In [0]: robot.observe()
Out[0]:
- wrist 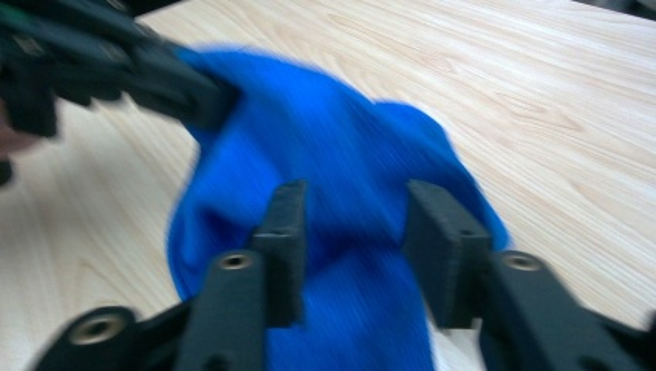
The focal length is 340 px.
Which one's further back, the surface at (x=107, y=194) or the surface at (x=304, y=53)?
the surface at (x=304, y=53)
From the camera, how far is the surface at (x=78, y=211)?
~0.205 metres
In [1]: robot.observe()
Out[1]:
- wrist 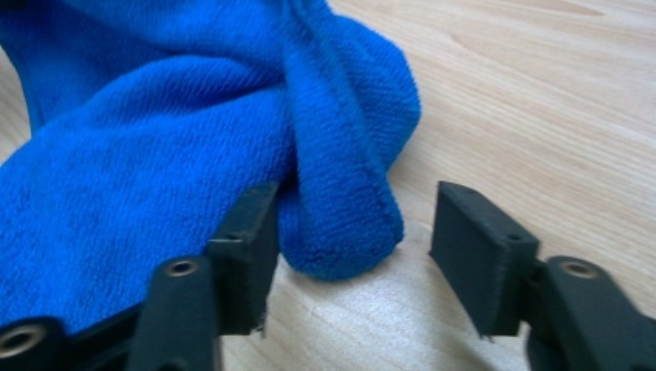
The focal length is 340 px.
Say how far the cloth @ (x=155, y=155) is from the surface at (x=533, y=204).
~0.129 metres
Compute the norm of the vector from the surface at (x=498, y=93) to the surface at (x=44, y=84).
~0.220 metres
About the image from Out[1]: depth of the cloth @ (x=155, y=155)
~0.102 metres
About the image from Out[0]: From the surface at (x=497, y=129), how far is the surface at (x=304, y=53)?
~0.178 metres
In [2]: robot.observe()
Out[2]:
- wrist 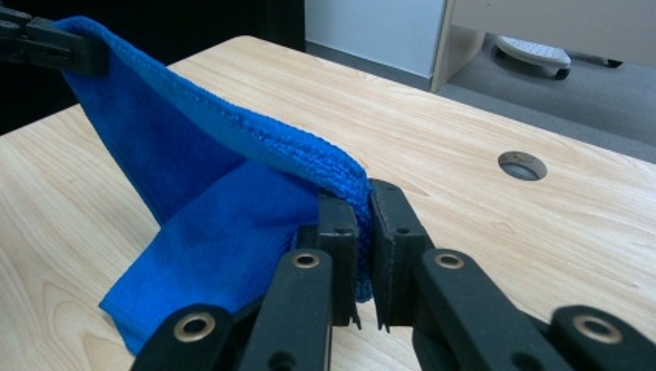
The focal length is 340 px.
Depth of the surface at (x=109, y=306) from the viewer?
~0.248 metres
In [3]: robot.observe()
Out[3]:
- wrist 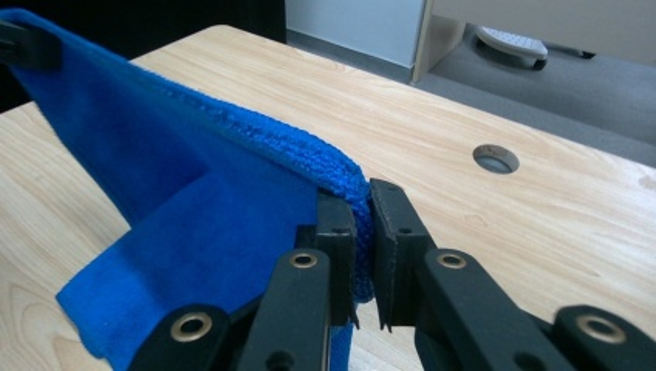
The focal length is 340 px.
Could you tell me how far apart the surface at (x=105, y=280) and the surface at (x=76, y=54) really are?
~0.164 metres
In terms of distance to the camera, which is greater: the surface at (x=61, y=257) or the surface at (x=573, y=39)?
the surface at (x=573, y=39)
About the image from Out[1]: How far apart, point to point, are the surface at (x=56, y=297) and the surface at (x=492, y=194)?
~0.141 metres
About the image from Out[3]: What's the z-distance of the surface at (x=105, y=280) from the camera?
~0.258 metres
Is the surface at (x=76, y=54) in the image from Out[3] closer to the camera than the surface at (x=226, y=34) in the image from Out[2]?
yep
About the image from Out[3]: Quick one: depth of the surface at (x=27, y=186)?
~0.349 metres
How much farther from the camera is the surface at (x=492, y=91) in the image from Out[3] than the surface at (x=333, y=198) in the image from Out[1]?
1.434 metres
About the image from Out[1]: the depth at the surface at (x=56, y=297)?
~0.089 metres
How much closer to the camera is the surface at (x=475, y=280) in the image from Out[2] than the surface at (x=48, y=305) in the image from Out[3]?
0.199 metres
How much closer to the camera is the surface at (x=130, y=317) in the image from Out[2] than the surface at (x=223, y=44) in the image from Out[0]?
0.087 metres
